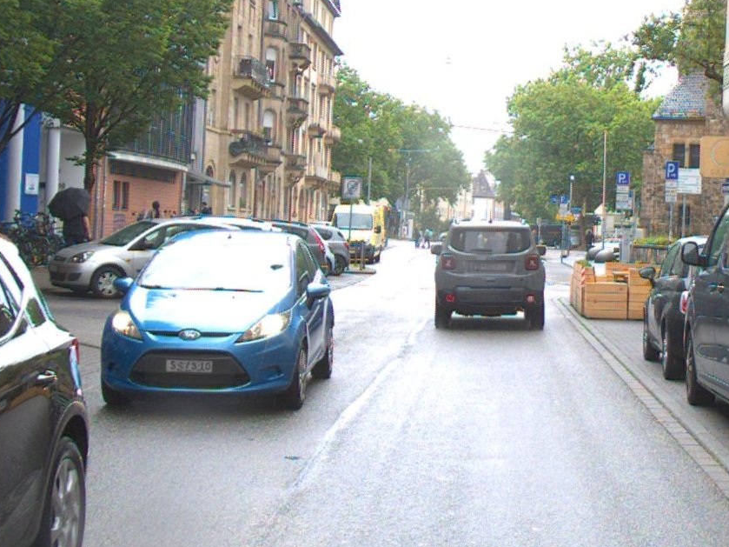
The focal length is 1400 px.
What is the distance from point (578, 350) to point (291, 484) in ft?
33.2

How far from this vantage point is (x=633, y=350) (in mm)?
18300

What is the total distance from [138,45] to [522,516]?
24.0 m

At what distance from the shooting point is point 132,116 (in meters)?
39.6

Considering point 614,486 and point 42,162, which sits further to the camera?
point 42,162

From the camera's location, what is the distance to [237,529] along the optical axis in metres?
7.30

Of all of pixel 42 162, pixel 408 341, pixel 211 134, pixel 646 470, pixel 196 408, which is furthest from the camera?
pixel 211 134

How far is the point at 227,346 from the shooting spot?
11.6 metres

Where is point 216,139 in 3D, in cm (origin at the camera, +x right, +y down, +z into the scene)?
(-745, -650, 7236)

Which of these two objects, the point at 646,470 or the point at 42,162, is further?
the point at 42,162

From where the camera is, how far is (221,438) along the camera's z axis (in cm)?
1066

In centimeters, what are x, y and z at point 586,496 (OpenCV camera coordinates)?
(131, 126, 826)

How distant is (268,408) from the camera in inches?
473

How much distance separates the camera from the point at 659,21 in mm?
45136

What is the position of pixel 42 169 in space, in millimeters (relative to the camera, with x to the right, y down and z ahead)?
(-11290, -3501, 50808)

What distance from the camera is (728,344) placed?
10.8m

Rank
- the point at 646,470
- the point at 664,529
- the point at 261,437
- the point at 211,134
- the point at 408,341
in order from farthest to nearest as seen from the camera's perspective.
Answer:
the point at 211,134, the point at 408,341, the point at 261,437, the point at 646,470, the point at 664,529

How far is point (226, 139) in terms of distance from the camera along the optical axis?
240ft

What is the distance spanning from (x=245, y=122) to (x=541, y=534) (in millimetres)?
72674

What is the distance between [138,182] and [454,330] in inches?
1462

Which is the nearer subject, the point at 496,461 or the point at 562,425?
the point at 496,461

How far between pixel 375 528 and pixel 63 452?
203 centimetres

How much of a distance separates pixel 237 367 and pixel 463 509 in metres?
4.13
